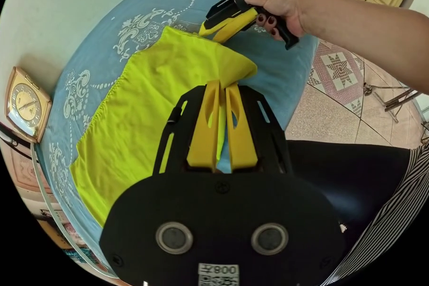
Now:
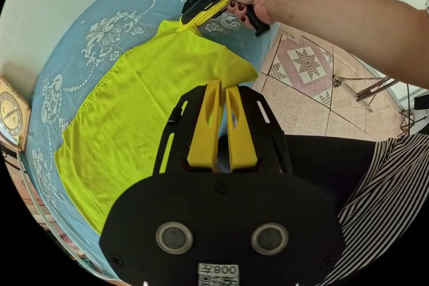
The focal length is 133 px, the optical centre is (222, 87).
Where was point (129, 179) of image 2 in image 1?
hidden
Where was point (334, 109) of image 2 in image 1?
[364, 118]
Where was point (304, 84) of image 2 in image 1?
[337, 92]
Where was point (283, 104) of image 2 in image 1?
[317, 111]
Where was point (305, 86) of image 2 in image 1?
[338, 94]
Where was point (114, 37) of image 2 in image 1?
[151, 33]
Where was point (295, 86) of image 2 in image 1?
[328, 93]
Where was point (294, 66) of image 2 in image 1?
[327, 72]
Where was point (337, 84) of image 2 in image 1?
[367, 92]
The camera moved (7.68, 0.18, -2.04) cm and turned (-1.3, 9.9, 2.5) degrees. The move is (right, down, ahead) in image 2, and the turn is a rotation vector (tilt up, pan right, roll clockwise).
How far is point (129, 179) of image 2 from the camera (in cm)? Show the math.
Same point in image 1: hidden, so can't triangulate
Estimated depth ≈ 21.7 cm
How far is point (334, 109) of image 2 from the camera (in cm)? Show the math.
Same point in image 1: (364, 118)
Lens distortion: too large to triangulate
Estimated depth ≈ 93.6 cm
